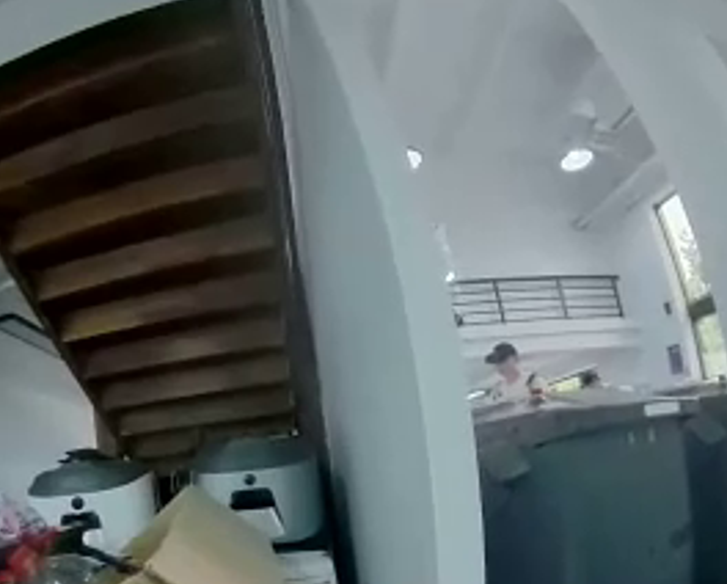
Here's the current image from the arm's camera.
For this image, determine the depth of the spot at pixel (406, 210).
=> ~38.0 in
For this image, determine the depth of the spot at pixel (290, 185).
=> ~84.4 in
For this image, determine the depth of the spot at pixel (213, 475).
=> ~54.6 in
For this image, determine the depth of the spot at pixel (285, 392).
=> ~98.4 in
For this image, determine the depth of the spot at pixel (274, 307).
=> ~83.7 in
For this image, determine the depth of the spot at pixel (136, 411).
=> ~89.8 in
